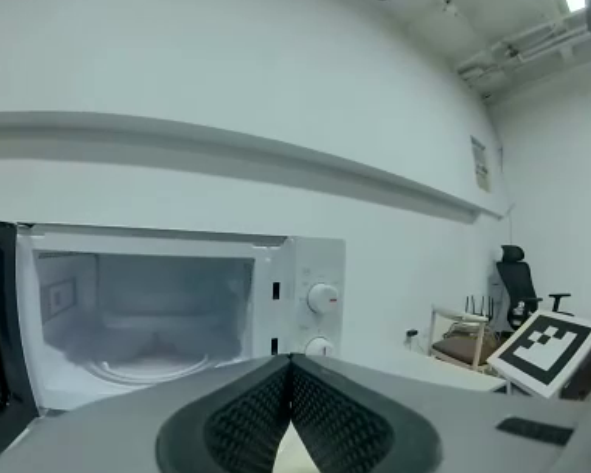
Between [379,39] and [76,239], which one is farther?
[379,39]

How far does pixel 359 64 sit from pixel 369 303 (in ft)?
4.857

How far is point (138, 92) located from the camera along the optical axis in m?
0.727

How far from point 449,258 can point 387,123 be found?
48.62 inches

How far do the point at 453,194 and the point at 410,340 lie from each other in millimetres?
1152

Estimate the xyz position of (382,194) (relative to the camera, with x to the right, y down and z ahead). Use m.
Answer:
(0.554, -0.269, 1.443)

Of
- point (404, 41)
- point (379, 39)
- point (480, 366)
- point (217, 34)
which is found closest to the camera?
point (217, 34)

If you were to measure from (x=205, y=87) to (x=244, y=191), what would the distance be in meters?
0.483

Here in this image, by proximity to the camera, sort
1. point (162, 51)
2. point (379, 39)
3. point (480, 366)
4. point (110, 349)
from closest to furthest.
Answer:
point (110, 349)
point (162, 51)
point (480, 366)
point (379, 39)

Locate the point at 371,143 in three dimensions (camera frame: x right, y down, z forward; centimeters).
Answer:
(42.6, -52.1, 123.8)

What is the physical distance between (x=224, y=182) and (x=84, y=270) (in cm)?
73.1

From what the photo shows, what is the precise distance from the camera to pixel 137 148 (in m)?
0.842

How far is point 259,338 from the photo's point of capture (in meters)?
0.289

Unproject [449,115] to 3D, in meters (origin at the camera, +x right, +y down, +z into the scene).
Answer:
(1.336, -1.056, 1.722)

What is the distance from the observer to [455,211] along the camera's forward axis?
73.69 inches

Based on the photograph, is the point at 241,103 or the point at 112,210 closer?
the point at 112,210

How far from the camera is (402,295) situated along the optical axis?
1.494 meters

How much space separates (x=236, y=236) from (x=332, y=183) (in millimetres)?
1071

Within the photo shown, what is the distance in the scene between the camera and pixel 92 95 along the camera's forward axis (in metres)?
0.644

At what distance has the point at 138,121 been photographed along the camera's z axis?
0.760 metres

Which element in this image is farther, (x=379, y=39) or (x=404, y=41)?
(x=404, y=41)

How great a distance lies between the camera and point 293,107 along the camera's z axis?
102.9 centimetres

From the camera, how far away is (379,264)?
4.600 feet
